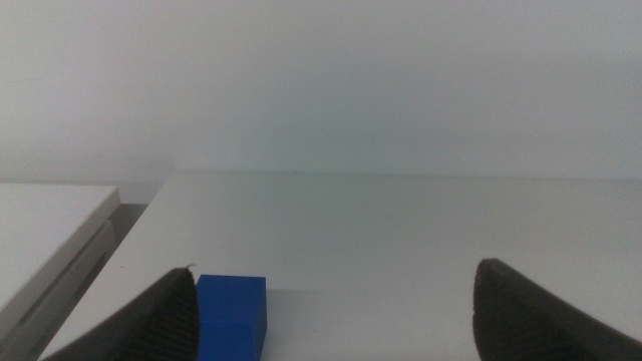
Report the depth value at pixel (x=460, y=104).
About 59.1 cm.

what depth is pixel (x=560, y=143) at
About 61.1 cm.

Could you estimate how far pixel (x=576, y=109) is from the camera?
About 59.1 cm.

